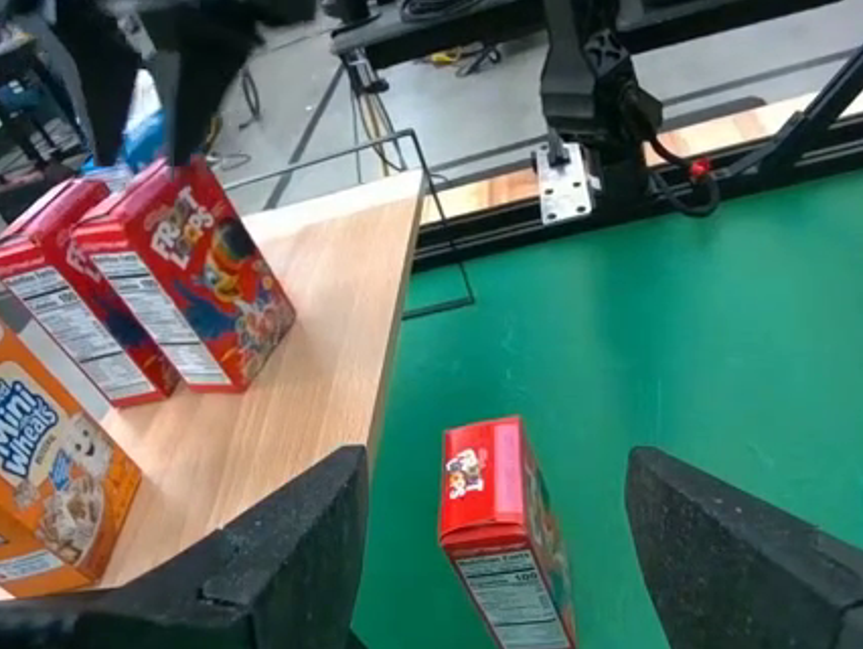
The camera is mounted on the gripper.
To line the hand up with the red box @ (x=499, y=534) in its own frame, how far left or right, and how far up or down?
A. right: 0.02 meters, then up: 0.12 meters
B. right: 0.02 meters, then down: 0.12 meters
B
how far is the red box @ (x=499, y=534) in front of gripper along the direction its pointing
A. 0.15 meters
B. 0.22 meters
A
